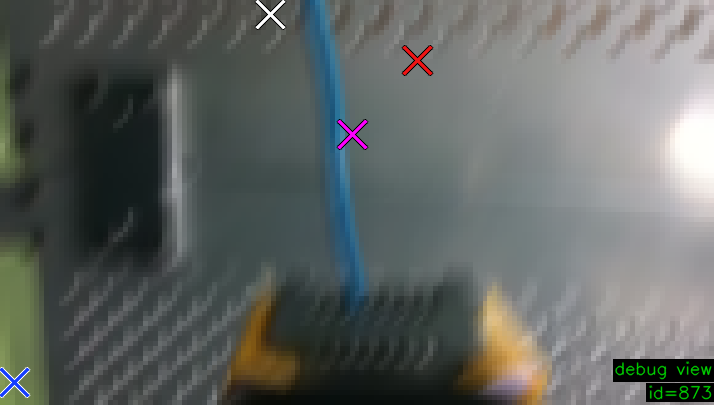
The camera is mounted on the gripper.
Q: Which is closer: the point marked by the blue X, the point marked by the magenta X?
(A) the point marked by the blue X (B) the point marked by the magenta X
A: B
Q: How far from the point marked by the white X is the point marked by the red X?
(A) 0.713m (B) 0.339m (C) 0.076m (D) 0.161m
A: C
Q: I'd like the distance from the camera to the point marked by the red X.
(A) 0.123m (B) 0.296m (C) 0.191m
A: B
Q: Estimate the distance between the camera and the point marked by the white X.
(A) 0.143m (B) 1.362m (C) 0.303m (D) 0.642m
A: C
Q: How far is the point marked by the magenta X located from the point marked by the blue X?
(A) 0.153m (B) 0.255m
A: B
